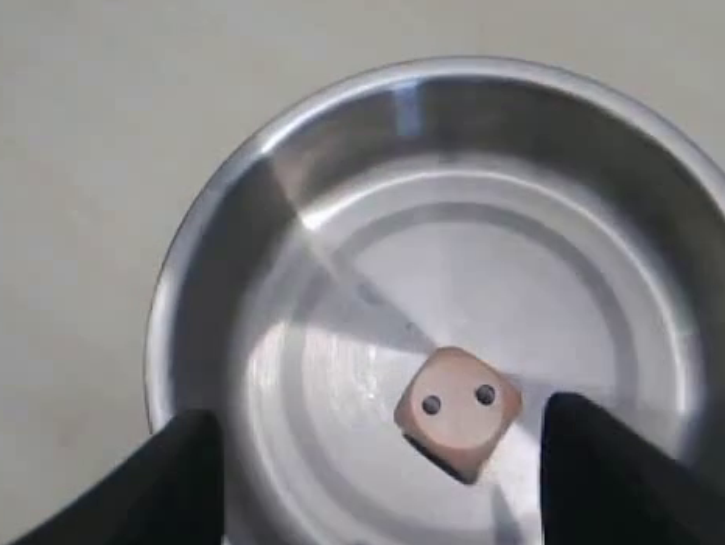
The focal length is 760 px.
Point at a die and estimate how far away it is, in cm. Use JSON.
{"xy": [456, 407], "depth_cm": 21.3}
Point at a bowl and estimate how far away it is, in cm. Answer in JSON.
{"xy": [501, 209], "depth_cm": 26.4}
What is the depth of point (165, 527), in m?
0.089
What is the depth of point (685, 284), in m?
0.234
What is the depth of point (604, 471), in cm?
9.1
